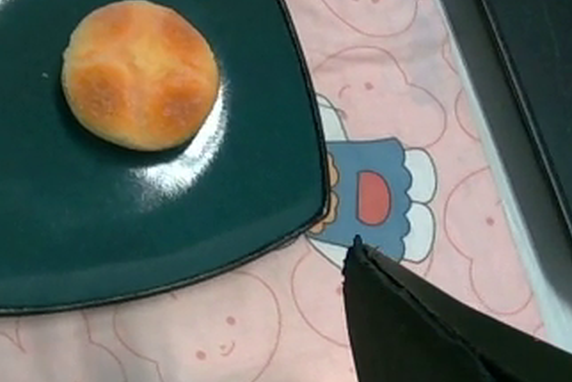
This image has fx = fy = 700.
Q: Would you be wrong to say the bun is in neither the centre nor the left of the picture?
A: yes
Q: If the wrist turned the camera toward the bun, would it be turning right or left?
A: left
